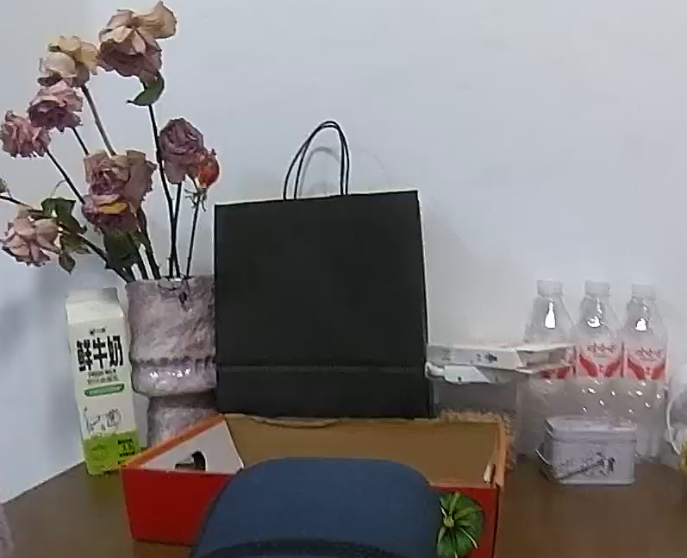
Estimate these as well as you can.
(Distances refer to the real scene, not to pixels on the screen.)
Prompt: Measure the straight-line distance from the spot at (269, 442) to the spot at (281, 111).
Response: 45.3cm

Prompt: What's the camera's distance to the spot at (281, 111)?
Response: 87.8cm

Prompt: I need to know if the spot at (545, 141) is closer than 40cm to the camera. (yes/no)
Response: no

